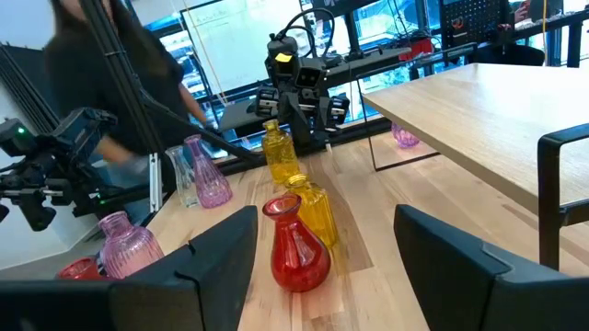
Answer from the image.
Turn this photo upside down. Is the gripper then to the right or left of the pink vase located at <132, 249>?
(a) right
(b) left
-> b
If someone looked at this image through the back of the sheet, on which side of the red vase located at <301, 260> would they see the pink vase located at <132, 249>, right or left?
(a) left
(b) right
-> b
